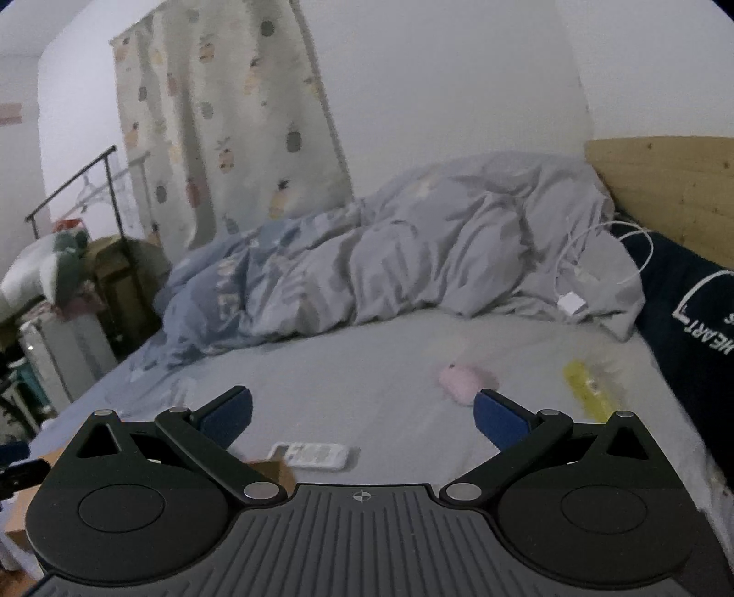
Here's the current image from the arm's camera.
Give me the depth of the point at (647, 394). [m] Somewhere near 0.349 m.
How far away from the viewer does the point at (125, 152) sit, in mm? Looks like 1166 mm.
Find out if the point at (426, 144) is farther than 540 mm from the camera Yes
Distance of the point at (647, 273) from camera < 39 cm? No
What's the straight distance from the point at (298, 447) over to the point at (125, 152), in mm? Around 1538 mm, point to point.
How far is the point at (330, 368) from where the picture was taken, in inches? Somewhere near 25.3 in.
